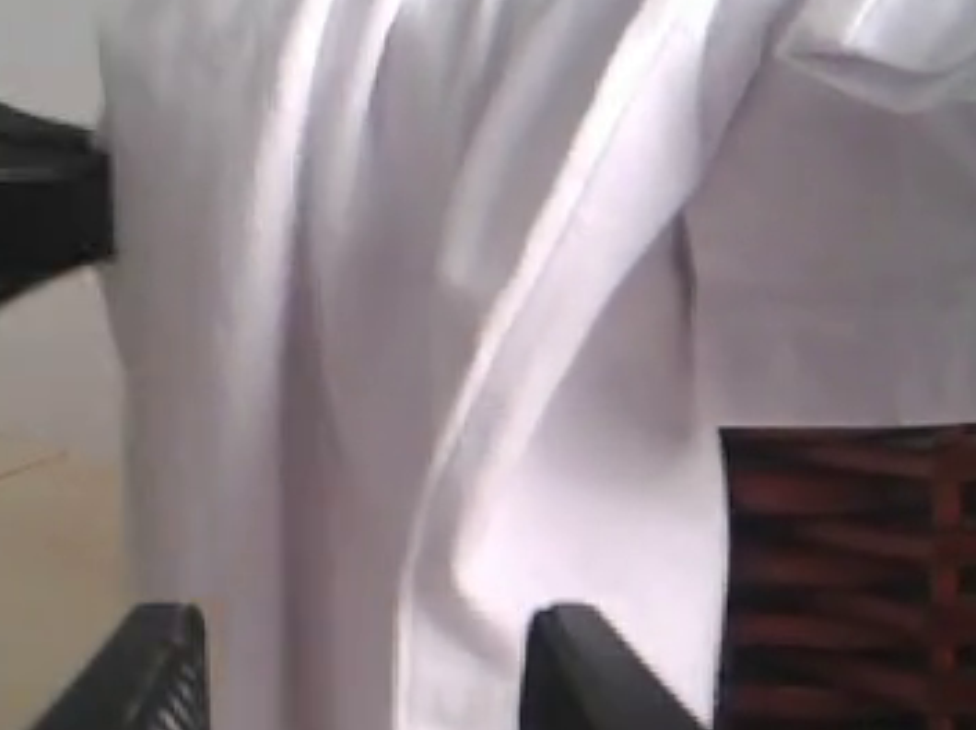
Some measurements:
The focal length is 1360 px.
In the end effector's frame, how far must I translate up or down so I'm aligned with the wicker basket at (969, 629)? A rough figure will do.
6 centimetres down.

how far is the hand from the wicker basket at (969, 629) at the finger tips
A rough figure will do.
15 centimetres.

